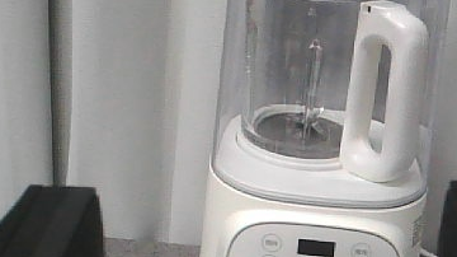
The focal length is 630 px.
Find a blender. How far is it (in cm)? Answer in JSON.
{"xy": [315, 220], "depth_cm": 50.4}
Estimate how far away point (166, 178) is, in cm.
72.3
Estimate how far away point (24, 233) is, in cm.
9.4
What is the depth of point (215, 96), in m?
0.672
